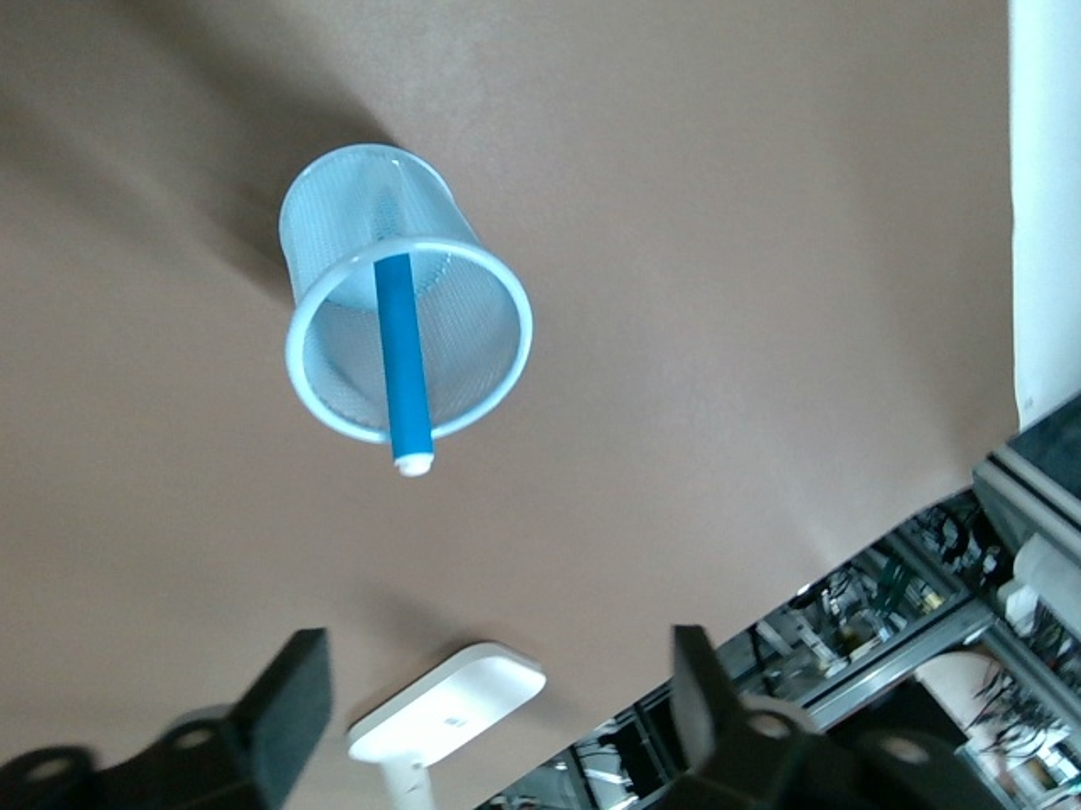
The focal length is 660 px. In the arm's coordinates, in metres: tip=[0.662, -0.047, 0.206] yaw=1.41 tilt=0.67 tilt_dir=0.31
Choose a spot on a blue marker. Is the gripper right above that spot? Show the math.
Blue marker: at (399, 365)
Where the gripper would land: (408, 378)
Gap right in the picture ≈ -0.002 m
Gap up in the picture ≈ 0.003 m
Picture right, in the arm's axes = (cos(yaw), sin(yaw)) = (cos(1.41), sin(1.41)) = (0.160, 0.987)
Picture up, in the arm's axes = (-sin(yaw), cos(yaw)) = (-0.987, 0.160)
Move = gap right * picture right + gap up * picture up = -0.002 * (0.160, 0.987) + 0.003 * (-0.987, 0.160) = (-0.003, -0.001) m
Target = tip + move = (0.662, -0.047) + (-0.003, -0.001) = (0.659, -0.048) m
Length of the move = sqrt((-0.003)^2 + (-0.001)^2) = 0.003 m
Lined up (within 0.02 m)? 0.003 < 0.02, so yes
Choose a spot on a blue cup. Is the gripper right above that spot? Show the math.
Blue cup: at (343, 211)
Where the gripper would land: (408, 378)
Gap right in the picture ≈ -0.009 m
Gap up in the picture ≈ 0.051 m
Picture right, in the arm's axes = (cos(yaw), sin(yaw)) = (cos(1.41), sin(1.41)) = (0.160, 0.987)
Picture up, in the arm's axes = (-sin(yaw), cos(yaw)) = (-0.987, 0.160)
Move = gap right * picture right + gap up * picture up = -0.009 * (0.160, 0.987) + 0.051 * (-0.987, 0.160) = (-0.052, -0.001) m
Target = tip + move = (0.662, -0.047) + (-0.052, -0.001) = (0.610, -0.048) m
Length of the move = sqrt((-0.052)^2 + (-0.001)^2) = 0.052 m
Lined up (within 0.02 m)? 0.052 >= 0.02, so no
